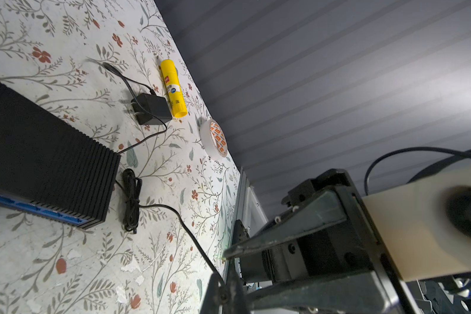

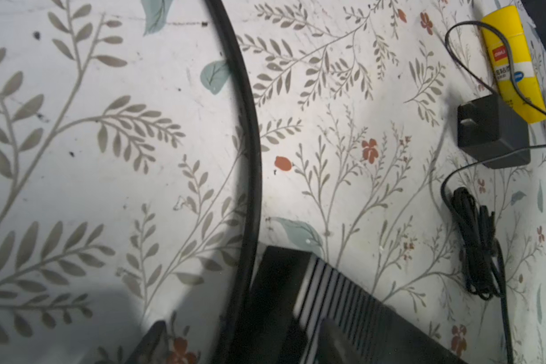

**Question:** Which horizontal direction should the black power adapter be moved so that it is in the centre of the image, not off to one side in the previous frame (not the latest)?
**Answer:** right

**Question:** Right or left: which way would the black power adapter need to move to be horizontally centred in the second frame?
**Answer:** left

